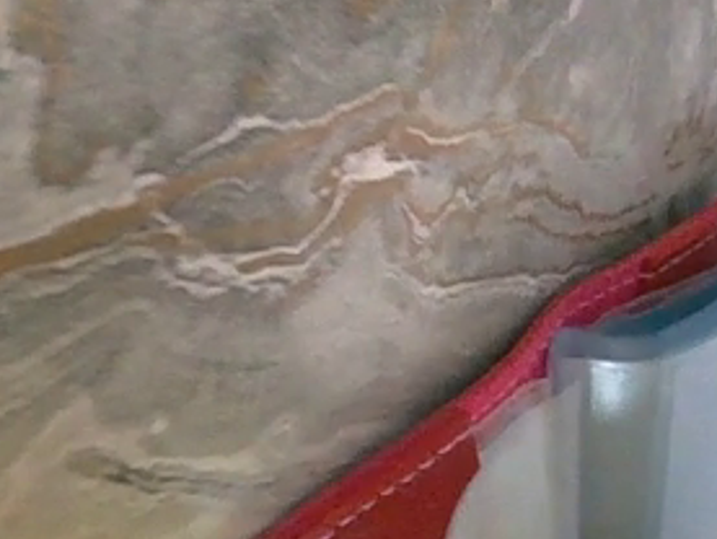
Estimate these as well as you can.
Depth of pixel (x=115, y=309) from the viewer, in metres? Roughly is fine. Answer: 0.08 m
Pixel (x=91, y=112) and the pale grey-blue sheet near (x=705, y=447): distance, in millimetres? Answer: 102 mm
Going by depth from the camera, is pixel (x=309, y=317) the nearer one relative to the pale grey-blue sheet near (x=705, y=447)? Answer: Yes
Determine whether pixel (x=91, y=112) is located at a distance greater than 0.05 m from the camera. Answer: Yes
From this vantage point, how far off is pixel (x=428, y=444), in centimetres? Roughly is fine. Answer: 11 cm
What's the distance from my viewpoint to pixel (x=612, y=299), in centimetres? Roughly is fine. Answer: 14 cm
